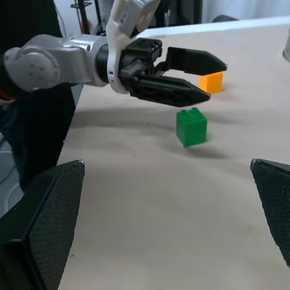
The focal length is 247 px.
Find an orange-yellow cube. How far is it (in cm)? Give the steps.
Position in the image: (211, 82)
Opposite edges: (199, 82), (222, 82)
Size in pixels = 222 − 199 = 23 px
Physical size ≈ 4.0 cm
Distance = focal length × physical size ÷ size in pixels = 247 × 4.0 ÷ 23 = 43.0 cm
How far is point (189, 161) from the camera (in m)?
0.288
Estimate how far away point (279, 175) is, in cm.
8.2
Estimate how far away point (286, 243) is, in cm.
7.8
